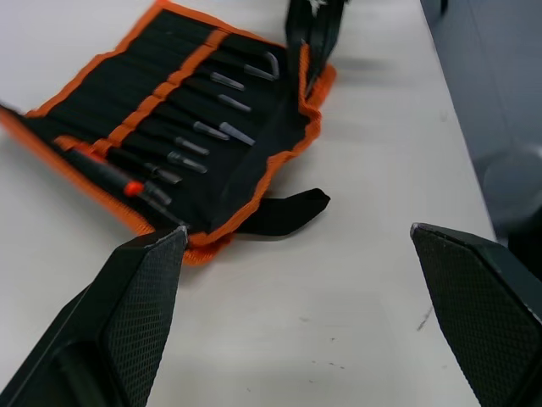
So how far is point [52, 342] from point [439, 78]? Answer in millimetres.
267mm.
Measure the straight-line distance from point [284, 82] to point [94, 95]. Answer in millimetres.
128mm.
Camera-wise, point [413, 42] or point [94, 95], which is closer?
Point [94, 95].
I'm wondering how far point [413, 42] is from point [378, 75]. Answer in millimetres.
52mm.
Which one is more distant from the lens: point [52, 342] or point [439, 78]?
Point [439, 78].
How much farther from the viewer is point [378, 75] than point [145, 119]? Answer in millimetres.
32mm.
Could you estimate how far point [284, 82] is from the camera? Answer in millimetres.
215mm.
